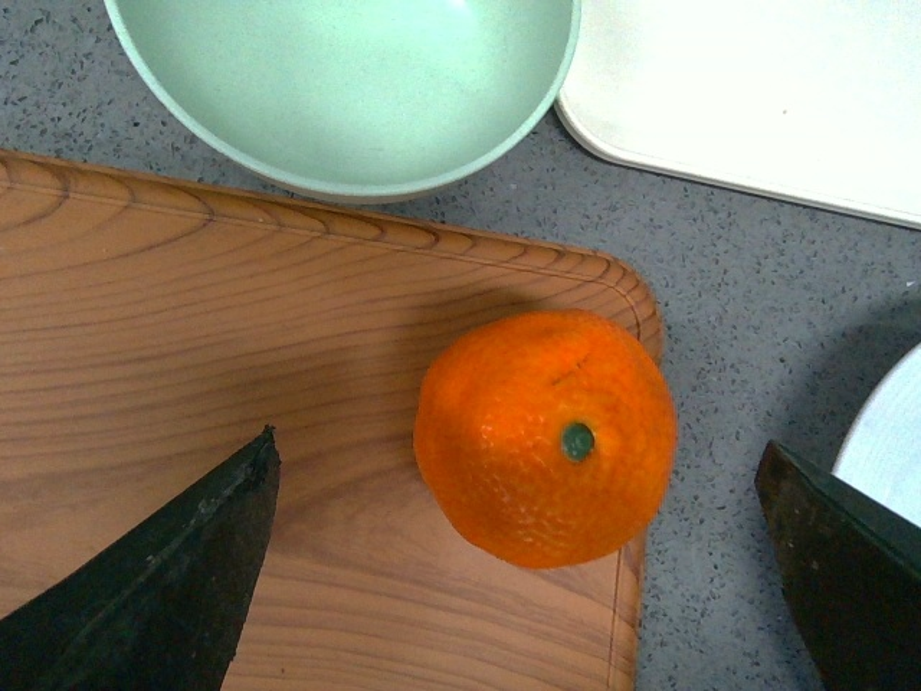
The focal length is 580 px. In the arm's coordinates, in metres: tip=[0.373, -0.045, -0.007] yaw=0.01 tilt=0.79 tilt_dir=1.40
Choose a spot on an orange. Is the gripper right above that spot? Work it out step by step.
Orange: pixel (546, 436)
Spot straight below the gripper: (474, 468)
Offset right in the image ~ 0.016 m
Offset up in the image ~ 0.007 m
Image right, in the arm's axes = (cos(yaw), sin(yaw)) = (cos(0.01), sin(0.01)) = (1.000, 0.010)
Image up, in the arm's axes = (-sin(yaw), cos(yaw)) = (-0.010, 1.000)
Move = offset right * image right + offset up * image up = 0.016 * (1.000, 0.010) + 0.007 * (-0.010, 1.000) = (0.016, 0.007) m
Goal = tip + move = (0.373, -0.045) + (0.016, 0.007) = (0.389, -0.038) m
Length of the move = sqrt(0.016**2 + 0.007**2) = 0.017 m
Lined up (within 0.02 m)? 0.017 < 0.02, so yes
